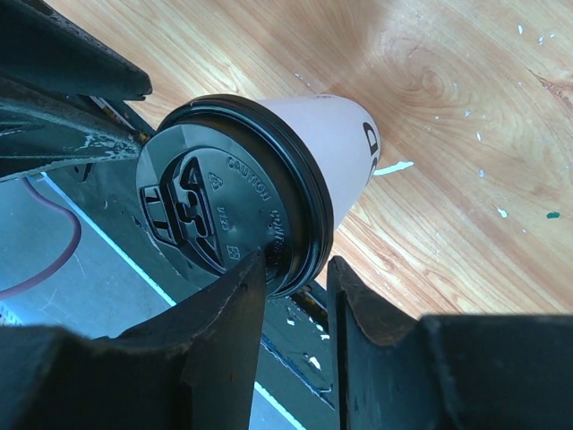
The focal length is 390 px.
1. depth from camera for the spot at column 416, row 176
23.1 cm
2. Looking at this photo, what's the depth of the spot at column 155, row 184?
16.2 cm
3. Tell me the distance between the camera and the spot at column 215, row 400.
7.8 cm
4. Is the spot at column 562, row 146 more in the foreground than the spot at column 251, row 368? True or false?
False
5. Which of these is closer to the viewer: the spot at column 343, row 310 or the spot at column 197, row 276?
The spot at column 343, row 310
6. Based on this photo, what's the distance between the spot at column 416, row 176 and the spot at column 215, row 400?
19.0 cm
